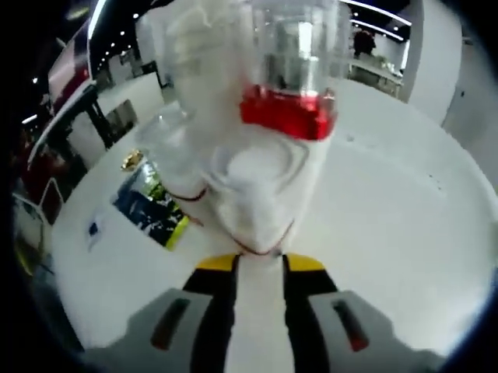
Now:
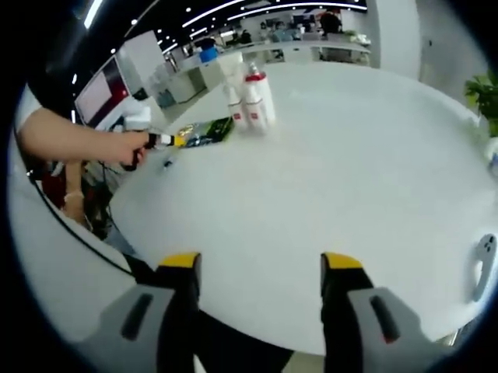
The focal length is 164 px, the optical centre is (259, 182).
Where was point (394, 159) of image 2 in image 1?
out of view
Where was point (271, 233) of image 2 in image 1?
out of view
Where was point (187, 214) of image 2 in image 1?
out of view
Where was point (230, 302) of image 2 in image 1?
out of view
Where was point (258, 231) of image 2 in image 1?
out of view
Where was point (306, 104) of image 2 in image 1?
[364, 180]
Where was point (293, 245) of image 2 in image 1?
out of view
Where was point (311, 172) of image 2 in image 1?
out of view
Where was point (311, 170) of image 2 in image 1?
out of view
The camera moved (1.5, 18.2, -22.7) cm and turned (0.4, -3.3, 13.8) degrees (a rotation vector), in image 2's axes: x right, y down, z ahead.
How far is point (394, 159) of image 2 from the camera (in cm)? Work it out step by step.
Same point in image 1: out of view, so can't triangulate
Depth ≈ 23.4 cm
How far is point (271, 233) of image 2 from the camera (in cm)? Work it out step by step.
Same point in image 1: out of view, so can't triangulate
Depth ≈ 21.6 cm
